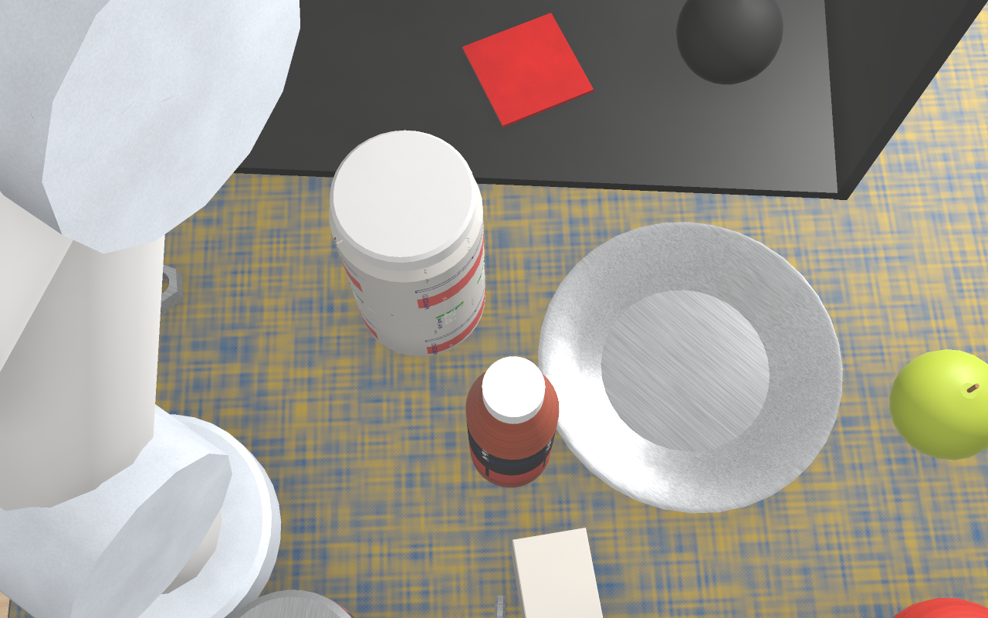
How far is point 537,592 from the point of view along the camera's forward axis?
1.799 feet

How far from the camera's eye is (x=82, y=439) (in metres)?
0.380

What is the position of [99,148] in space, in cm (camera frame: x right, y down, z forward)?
(-9.7, -3.9, 26.0)

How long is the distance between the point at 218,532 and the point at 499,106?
0.319 metres

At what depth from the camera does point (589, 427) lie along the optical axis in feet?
2.021

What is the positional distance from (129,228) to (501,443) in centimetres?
27.2

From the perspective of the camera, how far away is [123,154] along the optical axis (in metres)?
0.270

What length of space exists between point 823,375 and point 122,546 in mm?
403

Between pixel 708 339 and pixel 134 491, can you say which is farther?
pixel 708 339

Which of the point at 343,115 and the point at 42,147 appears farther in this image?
the point at 343,115

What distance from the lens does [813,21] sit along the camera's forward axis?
71.7 cm

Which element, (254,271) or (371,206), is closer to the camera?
(371,206)

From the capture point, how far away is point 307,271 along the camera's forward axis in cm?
66.5

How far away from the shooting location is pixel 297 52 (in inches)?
27.93

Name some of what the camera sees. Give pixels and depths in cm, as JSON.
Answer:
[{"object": "ball", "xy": [729, 38], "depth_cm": 64.5}, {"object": "bottle", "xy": [512, 422], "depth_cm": 50.6}]

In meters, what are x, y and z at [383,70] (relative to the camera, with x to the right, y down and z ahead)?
(-0.074, -0.159, 0.705)

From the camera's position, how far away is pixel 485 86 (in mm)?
697

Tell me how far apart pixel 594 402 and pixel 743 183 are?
0.175 meters
